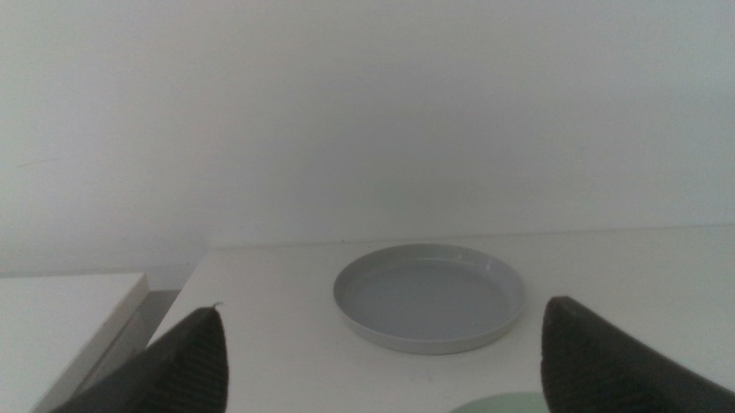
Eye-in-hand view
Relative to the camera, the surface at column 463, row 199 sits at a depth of 64.9 centimetres.
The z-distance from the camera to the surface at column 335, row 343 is 46.5 centimetres.
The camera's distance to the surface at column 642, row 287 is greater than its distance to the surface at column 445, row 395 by 12.1 centimetres.
